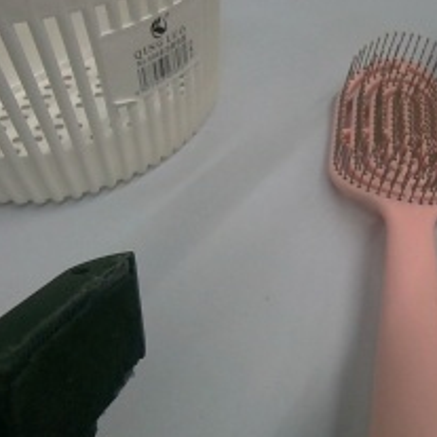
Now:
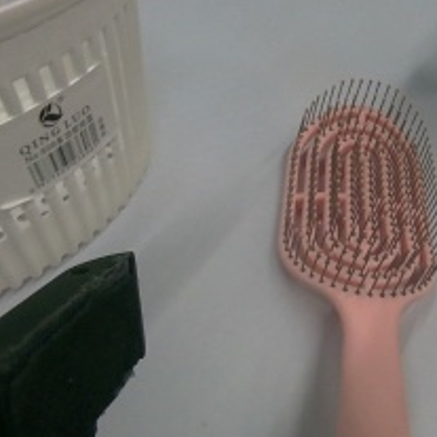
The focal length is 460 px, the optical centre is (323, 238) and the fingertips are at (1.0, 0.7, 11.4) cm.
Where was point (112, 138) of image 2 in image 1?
[196, 62]
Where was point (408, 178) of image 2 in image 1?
out of view
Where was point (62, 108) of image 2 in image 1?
[167, 23]
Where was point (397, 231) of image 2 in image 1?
[433, 159]
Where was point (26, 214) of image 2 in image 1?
[129, 115]
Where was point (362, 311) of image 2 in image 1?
[403, 214]
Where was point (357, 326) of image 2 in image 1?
[399, 224]
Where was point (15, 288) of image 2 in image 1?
[110, 187]
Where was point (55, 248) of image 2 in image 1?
[145, 155]
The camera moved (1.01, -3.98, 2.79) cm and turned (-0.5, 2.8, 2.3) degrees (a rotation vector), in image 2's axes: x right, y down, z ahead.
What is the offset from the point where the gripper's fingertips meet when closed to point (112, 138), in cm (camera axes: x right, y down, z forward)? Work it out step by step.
Match in image 1: (196, 62)
Lens distortion: small
Without the rotation = (196, 62) rotated by (0.5, -2.8, -2.3) degrees = (164, 60)
Shift in y = 60 - 138 = -78 px
Pixels from centre = 60 - 238 = -178 px
Depth = (focal length * move down - pixels from centre * move ahead) / shift = (460 * (-3.98) - (-178) * 2.79) / (-78) = (-1830.8 - (-496.62)) / (-78) = -1334.18 / (-78) = 17.1 cm
Right of the camera = (x - centre x) * depth / focal length = (112 - 323) * 17.1 / 460 = -7.8 cm
Down from the camera = (y - centre y) * depth / focal length = (138 - 238) * 17.1 / 460 = -3.7 cm
Offset = (right, down, depth) - fingertips = (-7.8, -3.7, 17.1) - (1.0, 0.7, 11.4) = (-8.8, -4.4, 5.7) cm
If I closed now, would that point be between the fingertips? no
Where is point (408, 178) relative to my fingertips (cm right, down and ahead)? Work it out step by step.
Match in image 1: out of view, so can't triangulate
Depth ~ 23.3 cm
Right of the camera = (x - centre x) * depth / focal length = (408 - 323) * 23.3 / 460 = 4.3 cm
Down from the camera = (y - centre y) * depth / focal length = (178 - 238) * 23.3 / 460 = -3.0 cm
Offset = (right, down, depth) - fingertips = (4.3, -3.0, 23.3) - (1.0, 0.7, 11.4) = (3.3, -3.7, 11.9) cm
If I closed now, would that point be between the fingertips? no
